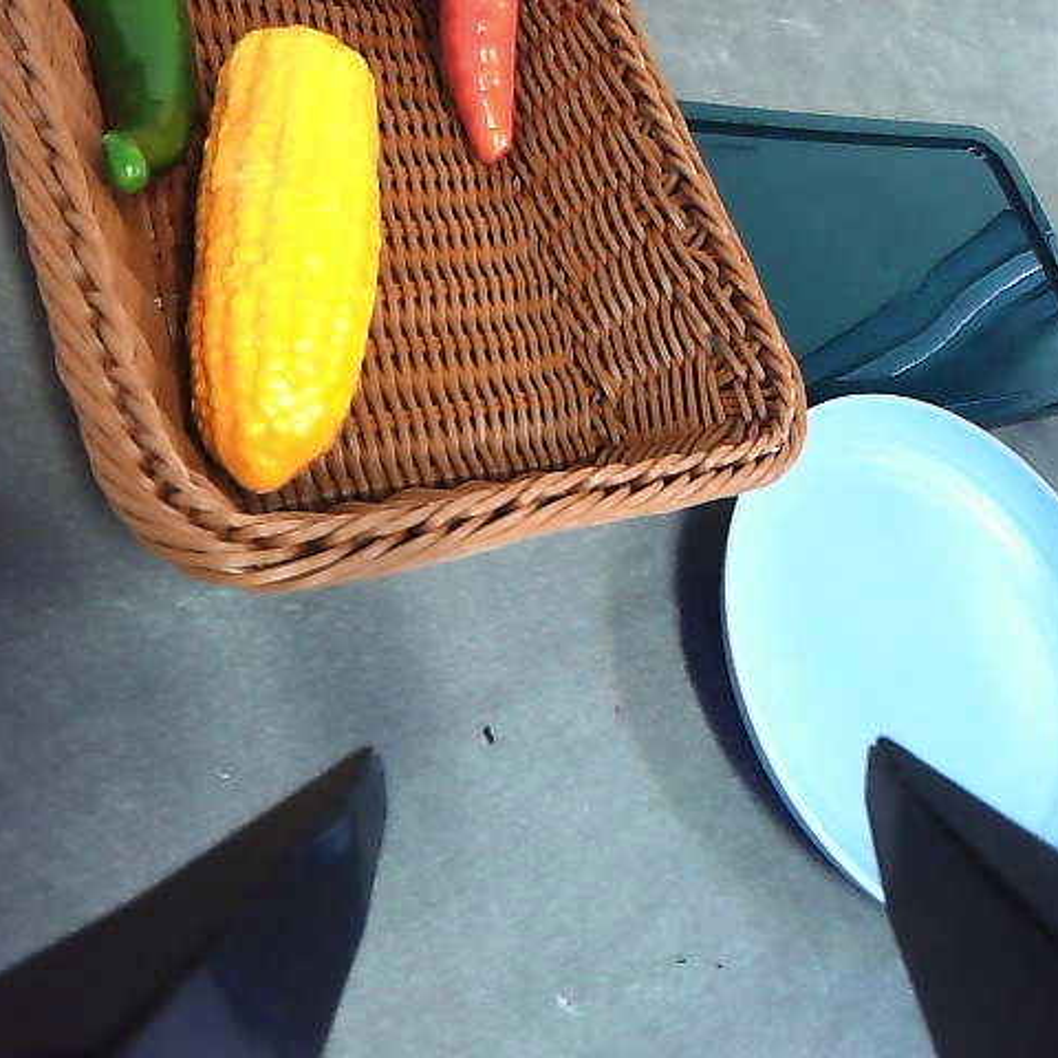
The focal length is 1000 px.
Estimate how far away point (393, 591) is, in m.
0.300
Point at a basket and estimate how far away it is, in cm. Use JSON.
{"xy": [571, 331], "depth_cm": 35.8}
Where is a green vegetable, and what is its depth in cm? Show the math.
Pixel: (139, 76)
Edge pixels: (100, 98), (195, 81)
Apparent size = sqrt((195 - 100)^2 + (98 - 81)^2) = 97 px
True size ≈ 2.6 cm
Depth = focal length * true size / apparent size = 1000 * 2.6 / 97 = 26.8 cm
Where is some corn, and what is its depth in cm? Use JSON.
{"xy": [287, 247], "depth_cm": 25.8}
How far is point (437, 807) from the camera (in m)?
0.280
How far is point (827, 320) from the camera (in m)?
0.433
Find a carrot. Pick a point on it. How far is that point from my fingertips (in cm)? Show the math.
Where the fingertips would meet: at (637, 770), depth ≈ 12.3 cm
Carrot: at (483, 67), depth ≈ 35.6 cm
Ahead = object depth - fingertip depth = 35.6 - 12.3 = 23.3 cm
Right of the fingertips ≈ -5.3 cm
Down from the fingertips ≈ -19.4 cm
Straight-line distance = sqrt(ahead^2 + right^2 + down^2) = sqrt(23.3^2 + (-5.3)^2 + (-19.4)^2) = 30.8 cm
